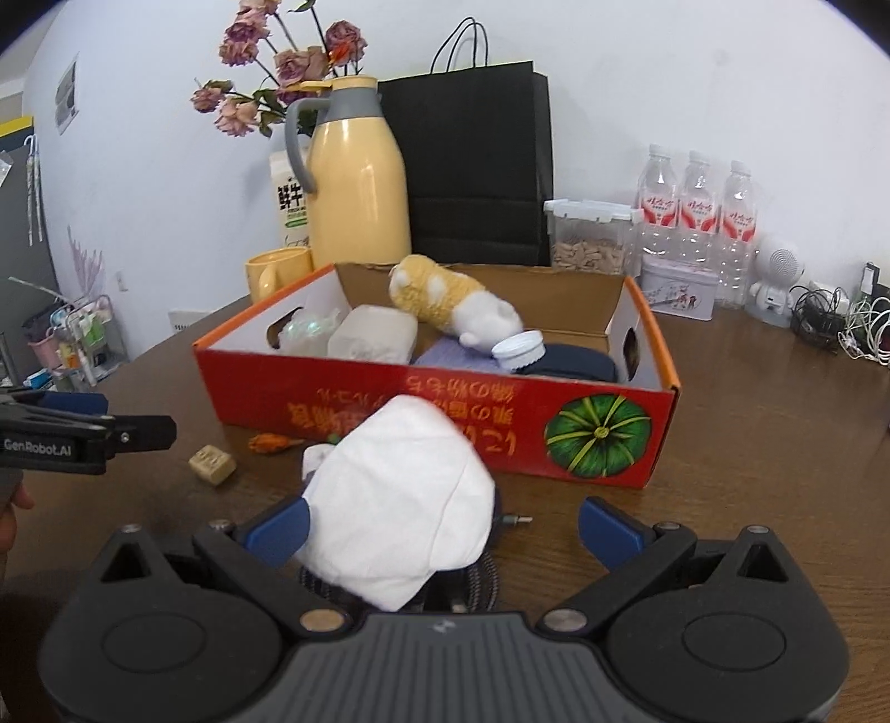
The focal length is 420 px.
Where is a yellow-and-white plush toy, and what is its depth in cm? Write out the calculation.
Location: (446, 300)
Edges: (440, 330), (470, 277)
Size in pixels = √((470 − 440)² + (330 − 277)²) = 61 px
Physical size ≈ 5.8 cm
Distance from the camera = focal length × physical size / size in pixels = 420 × 5.8 / 61 = 39.9 cm
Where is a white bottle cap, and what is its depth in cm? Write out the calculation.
Location: (520, 350)
Edges: (496, 359), (543, 342)
Size in pixels = √((543 − 496)² + (359 − 342)²) = 50 px
Physical size ≈ 3.8 cm
Distance from the camera = focal length × physical size / size in pixels = 420 × 3.8 / 50 = 31.9 cm
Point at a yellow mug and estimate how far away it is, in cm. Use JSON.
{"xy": [273, 270], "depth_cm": 47.4}
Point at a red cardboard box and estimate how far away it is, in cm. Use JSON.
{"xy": [535, 425], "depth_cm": 22.1}
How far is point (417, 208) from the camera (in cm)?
57.3
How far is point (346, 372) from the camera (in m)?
0.236
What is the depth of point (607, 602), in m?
0.061
